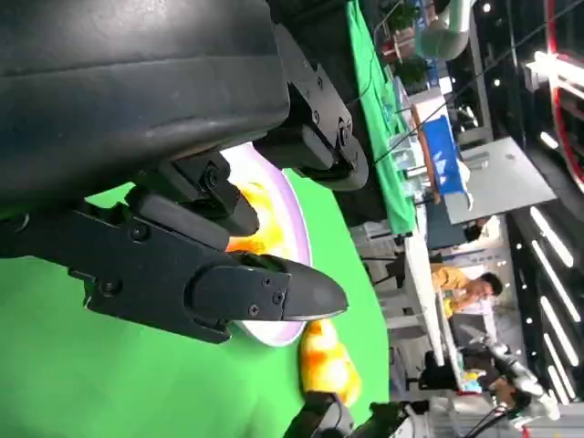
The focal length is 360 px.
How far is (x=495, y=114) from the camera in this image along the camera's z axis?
5471 millimetres

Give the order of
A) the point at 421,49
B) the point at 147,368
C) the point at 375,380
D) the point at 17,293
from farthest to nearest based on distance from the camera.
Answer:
the point at 421,49, the point at 375,380, the point at 147,368, the point at 17,293

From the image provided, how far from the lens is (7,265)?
0.514ft

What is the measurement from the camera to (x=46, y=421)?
0.512 feet

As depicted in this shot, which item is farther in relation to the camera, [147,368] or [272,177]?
[272,177]

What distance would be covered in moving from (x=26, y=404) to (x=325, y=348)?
0.288m

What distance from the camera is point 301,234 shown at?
0.425 meters

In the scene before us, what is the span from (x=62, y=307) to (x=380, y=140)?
884 millimetres

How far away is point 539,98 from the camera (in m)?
5.208

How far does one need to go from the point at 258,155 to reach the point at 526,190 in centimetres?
129.3

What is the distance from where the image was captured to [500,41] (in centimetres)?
504.0

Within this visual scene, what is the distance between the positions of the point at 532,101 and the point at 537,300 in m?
2.899

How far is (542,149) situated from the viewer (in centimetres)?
545.8

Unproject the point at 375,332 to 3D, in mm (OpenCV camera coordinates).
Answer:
(155, 222, 707)

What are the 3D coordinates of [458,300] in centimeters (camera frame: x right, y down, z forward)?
(121.5, 60.7, 269.3)

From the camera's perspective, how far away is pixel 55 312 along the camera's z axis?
6.72 inches

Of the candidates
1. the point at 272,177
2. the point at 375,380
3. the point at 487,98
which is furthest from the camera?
the point at 487,98

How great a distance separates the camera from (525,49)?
4996mm

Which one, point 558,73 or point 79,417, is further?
point 558,73

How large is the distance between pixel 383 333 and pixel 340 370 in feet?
1.359

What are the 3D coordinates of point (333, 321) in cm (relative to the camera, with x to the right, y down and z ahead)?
(5.2, 14.5, 51.1)

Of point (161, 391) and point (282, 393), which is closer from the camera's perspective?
point (161, 391)

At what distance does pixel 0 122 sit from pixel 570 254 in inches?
226.85
